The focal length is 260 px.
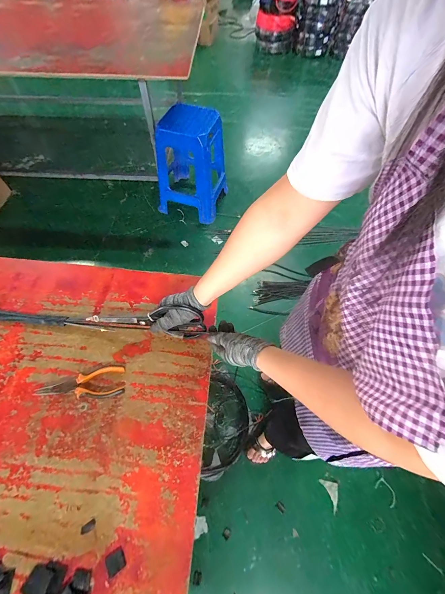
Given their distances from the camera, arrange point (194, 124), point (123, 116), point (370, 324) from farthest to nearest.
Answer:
point (123, 116) → point (194, 124) → point (370, 324)

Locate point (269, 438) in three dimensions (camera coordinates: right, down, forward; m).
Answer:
(0.190, 0.582, 1.104)

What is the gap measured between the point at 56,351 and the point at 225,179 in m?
1.578

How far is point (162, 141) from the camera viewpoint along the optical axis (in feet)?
4.504

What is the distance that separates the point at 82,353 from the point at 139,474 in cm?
25.3

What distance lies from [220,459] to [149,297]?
83.1cm

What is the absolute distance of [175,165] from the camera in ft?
5.805

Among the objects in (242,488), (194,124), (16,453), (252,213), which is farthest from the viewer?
(194,124)

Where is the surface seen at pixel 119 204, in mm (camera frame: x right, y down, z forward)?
(-739, -665, 1804)

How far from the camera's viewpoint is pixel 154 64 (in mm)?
1249

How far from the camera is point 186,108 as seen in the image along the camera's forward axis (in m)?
1.426

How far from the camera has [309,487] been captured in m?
1.104

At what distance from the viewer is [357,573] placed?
3.246ft

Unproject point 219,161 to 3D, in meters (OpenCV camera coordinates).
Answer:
(-0.025, -0.902, 1.697)

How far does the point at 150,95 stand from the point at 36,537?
2836 millimetres

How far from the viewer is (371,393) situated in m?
0.283

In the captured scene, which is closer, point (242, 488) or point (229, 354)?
point (229, 354)

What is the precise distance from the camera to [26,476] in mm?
431

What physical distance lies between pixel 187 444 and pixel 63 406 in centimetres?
24.5

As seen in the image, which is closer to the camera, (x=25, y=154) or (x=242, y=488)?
(x=242, y=488)

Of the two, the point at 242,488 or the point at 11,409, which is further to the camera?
the point at 242,488

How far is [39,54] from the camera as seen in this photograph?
3.874 ft

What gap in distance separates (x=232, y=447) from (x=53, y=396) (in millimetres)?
837
